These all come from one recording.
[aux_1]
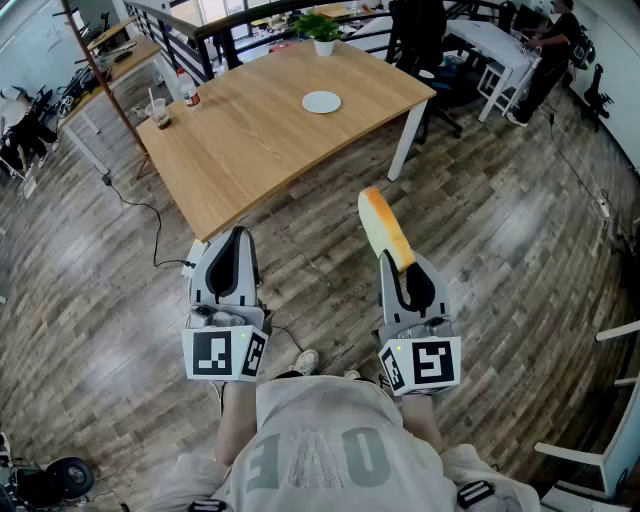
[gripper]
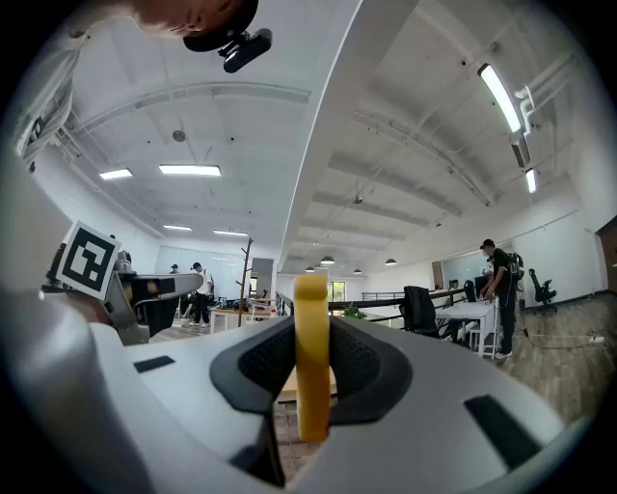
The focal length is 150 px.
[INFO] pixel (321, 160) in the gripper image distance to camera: 1.1 metres.
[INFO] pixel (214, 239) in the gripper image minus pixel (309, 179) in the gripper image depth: 4.2 metres.
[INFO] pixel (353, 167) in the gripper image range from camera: 2.9 metres.
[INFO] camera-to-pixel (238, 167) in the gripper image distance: 3.0 metres.
